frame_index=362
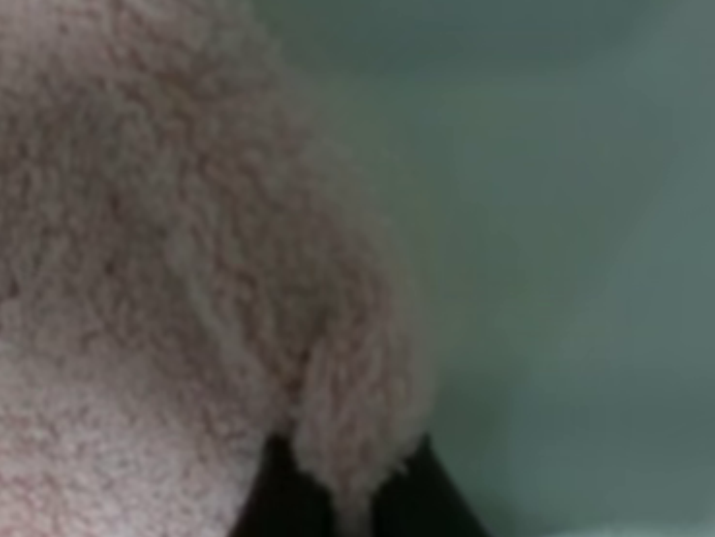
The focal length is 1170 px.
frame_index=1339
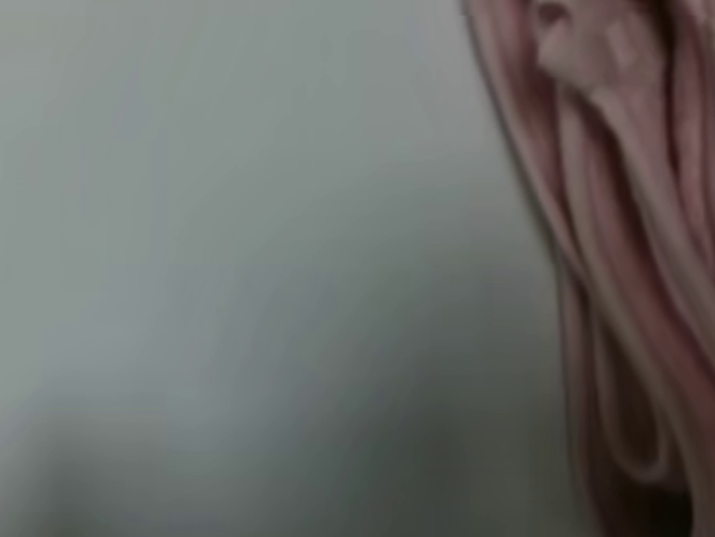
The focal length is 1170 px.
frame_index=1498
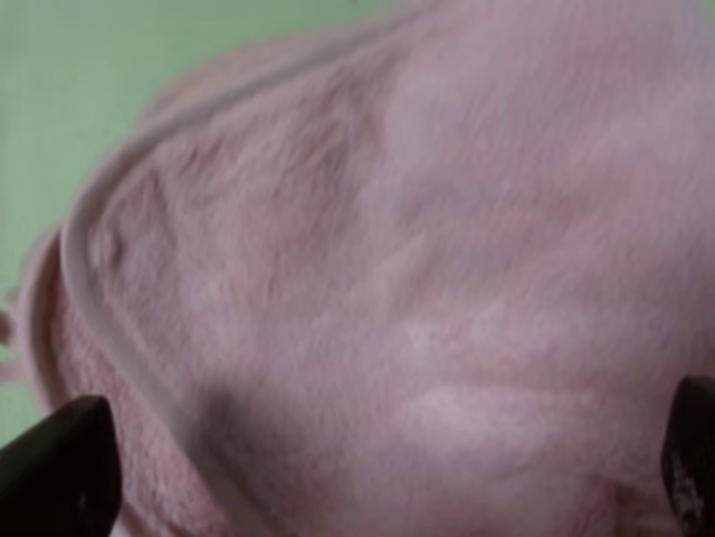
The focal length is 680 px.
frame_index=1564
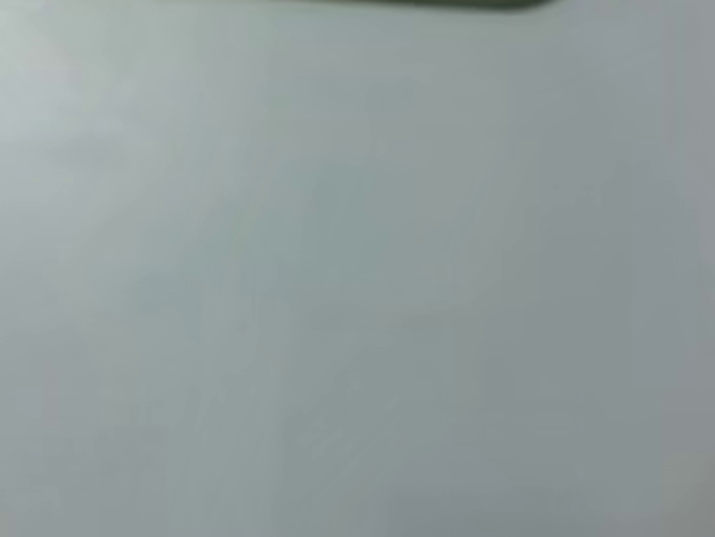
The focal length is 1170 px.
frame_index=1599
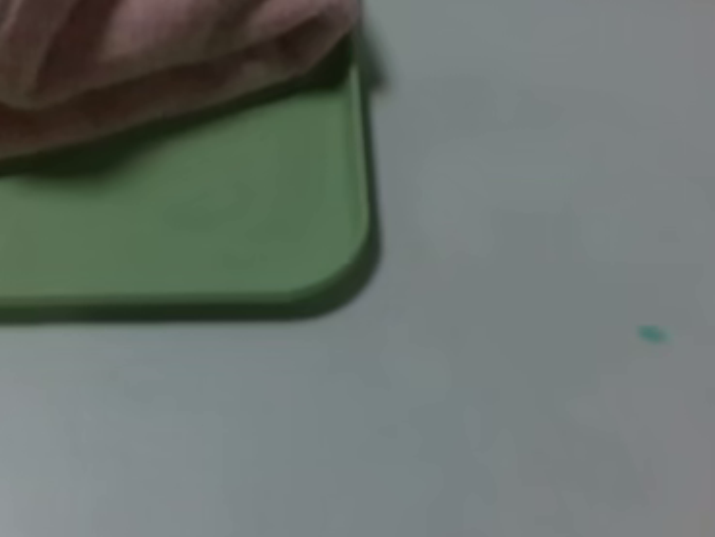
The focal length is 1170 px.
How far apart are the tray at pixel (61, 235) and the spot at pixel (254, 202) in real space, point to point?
My estimate is 2.8 inches.

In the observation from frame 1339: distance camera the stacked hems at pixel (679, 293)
Estimated at 8.1 inches.

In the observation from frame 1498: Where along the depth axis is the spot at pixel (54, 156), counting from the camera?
I'd estimate 8.2 inches.

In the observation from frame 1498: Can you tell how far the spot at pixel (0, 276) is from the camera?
Somewhere near 8.2 inches.

